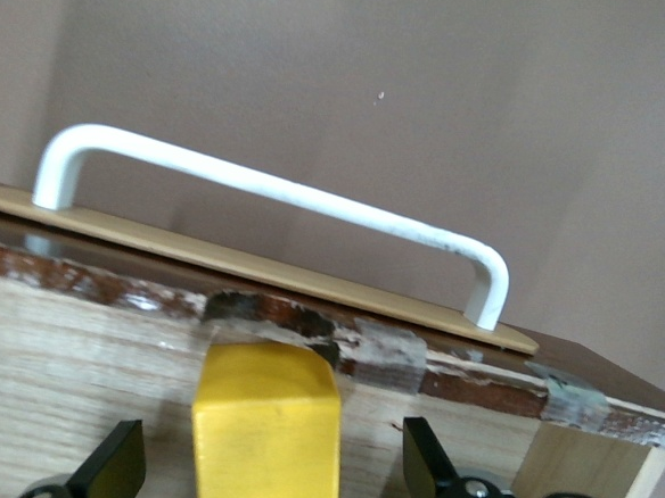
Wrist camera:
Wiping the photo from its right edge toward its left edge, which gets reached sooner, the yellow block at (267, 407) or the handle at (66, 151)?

The yellow block

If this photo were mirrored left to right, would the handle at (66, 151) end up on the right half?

Yes

